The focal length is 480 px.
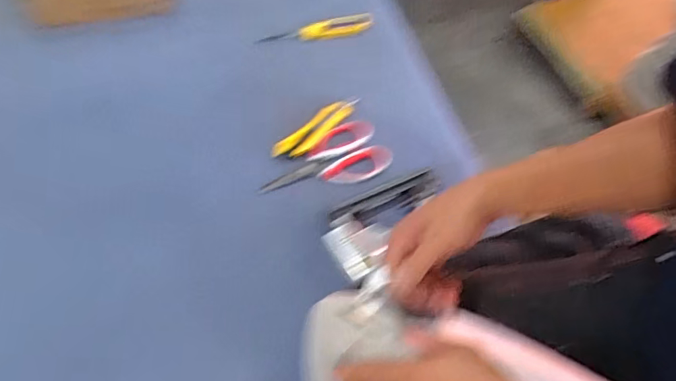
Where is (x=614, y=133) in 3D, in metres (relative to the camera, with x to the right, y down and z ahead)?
(0.244, -0.050, 0.427)

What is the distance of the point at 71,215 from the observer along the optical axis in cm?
78.7

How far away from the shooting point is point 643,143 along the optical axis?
412 millimetres

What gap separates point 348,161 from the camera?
0.74 meters

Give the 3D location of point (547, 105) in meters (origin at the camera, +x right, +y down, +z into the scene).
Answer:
(0.772, -0.314, 1.778)

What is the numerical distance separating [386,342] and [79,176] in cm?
60.7

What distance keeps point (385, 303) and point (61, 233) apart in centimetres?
61.0

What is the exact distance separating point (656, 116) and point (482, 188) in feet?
0.52

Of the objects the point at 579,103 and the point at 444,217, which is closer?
the point at 444,217

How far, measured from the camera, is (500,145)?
1831mm

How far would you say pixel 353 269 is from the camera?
0.61 meters

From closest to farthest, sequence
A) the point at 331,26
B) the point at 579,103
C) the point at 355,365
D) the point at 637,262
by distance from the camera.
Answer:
the point at 355,365 < the point at 637,262 < the point at 331,26 < the point at 579,103

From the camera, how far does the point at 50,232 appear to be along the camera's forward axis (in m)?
0.79

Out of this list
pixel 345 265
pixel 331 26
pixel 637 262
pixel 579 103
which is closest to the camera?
pixel 637 262

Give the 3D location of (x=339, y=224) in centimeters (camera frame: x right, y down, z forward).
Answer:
(0.2, 4.5, 64.2)

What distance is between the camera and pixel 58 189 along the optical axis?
776 millimetres

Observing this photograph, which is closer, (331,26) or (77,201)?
(77,201)

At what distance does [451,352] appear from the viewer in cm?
37.7

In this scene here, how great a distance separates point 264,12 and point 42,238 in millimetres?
649

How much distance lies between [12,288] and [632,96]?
1894mm

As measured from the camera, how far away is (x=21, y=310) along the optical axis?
789 mm

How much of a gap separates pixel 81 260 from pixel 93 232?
4.9cm
